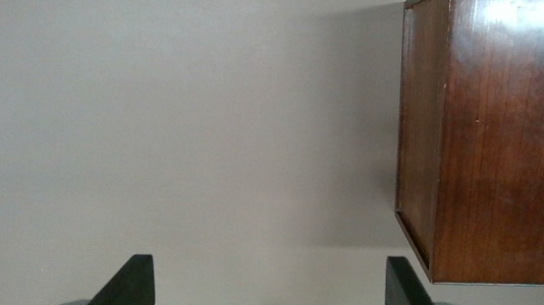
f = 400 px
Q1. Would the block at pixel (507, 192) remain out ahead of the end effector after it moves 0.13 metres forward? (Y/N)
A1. Y

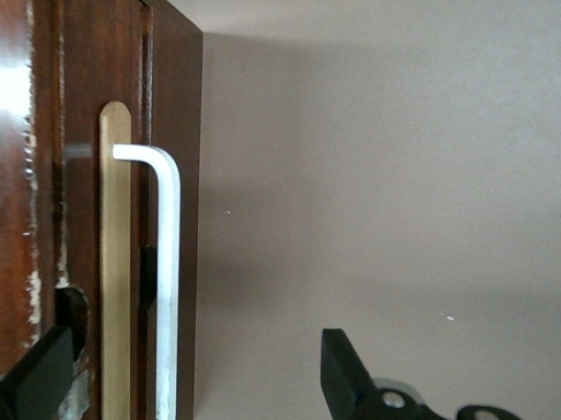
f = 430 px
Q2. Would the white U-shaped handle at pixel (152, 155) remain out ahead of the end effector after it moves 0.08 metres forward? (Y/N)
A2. N

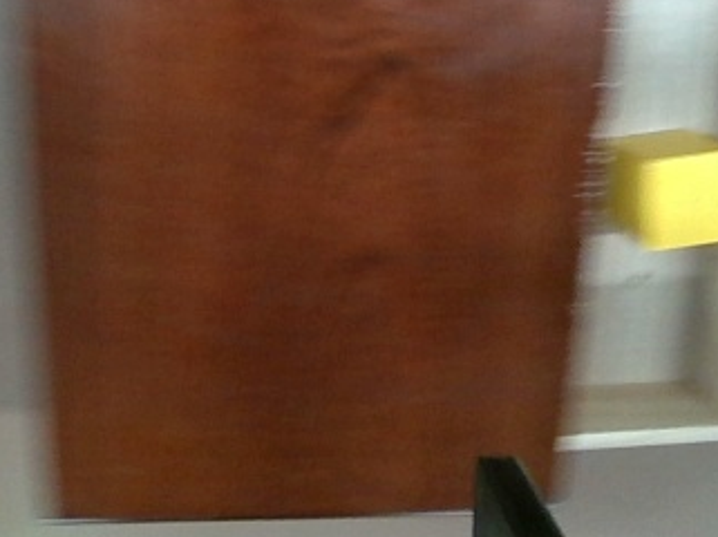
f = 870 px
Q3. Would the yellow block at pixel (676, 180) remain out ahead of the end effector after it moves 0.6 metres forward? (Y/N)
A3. N

